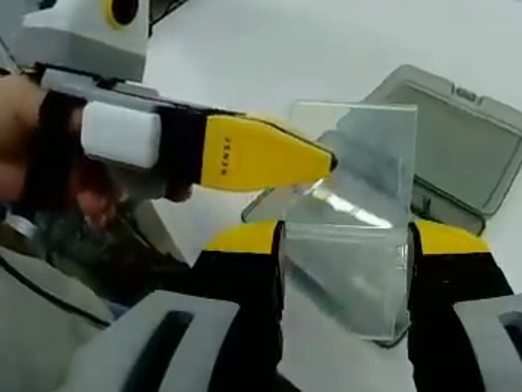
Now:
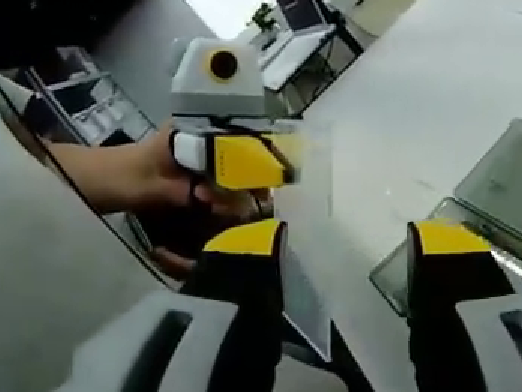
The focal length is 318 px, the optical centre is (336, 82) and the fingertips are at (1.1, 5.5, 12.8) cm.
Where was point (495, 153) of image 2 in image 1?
[379, 94]
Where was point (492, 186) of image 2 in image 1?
[377, 126]
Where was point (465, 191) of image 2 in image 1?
[348, 126]
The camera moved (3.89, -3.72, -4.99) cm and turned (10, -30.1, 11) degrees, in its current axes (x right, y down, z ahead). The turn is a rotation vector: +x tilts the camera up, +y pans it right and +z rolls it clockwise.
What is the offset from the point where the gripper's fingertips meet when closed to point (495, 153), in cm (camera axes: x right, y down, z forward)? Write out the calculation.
Match in image 1: (379, 94)
Lens distortion: too large to triangulate
Depth by eye ≈ 30.6 cm
Right of the camera ≈ 17.2 cm
Down from the camera ≈ 7.7 cm
From the fingertips = (right, down, depth) − fingertips = (17.2, 7.7, 30.6) − (1.1, 5.5, 12.8) = (16.1, 2.2, 17.8) cm
Between the fingers? no
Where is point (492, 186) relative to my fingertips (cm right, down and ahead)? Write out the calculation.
Match in image 1: (377, 126)
Lens distortion: too large to triangulate
Depth by eye ≈ 28.1 cm
Right of the camera ≈ 15.9 cm
Down from the camera ≈ 10.6 cm
From the fingertips = (right, down, depth) − fingertips = (15.9, 10.6, 28.1) − (1.1, 5.5, 12.8) = (14.8, 5.1, 15.3) cm
Between the fingers? no
